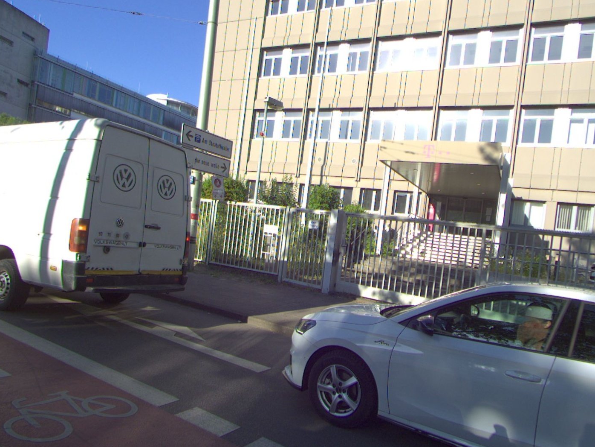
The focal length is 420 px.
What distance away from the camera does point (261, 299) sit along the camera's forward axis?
29.0ft

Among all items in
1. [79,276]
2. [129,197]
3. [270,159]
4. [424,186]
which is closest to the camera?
[79,276]

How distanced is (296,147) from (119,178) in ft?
85.5

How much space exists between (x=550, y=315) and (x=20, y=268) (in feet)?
20.1

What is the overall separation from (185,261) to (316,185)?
20195 mm

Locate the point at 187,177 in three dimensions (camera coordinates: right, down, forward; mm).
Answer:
(-1712, -682, 6693)

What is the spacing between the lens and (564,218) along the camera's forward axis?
26.2 m

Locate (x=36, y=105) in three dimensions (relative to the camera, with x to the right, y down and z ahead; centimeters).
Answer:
(-3706, -1604, 6253)

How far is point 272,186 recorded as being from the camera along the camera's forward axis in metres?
26.5

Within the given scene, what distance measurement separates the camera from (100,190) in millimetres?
5452

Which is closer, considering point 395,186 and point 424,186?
point 424,186

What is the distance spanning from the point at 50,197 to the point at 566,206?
1145 inches

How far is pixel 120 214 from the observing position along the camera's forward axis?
5.67m

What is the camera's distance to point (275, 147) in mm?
31989

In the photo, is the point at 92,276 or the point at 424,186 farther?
the point at 424,186

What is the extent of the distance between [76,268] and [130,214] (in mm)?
967

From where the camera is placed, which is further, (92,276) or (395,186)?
(395,186)

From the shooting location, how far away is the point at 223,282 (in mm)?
10488

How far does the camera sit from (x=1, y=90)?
58391 mm

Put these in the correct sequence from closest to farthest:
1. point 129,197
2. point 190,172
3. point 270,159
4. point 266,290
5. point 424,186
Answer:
1. point 129,197
2. point 190,172
3. point 266,290
4. point 424,186
5. point 270,159

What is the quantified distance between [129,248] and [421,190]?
2137cm

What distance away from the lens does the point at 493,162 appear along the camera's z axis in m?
15.4

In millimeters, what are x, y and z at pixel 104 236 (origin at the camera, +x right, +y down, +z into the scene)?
(-2444, 164, 5480)
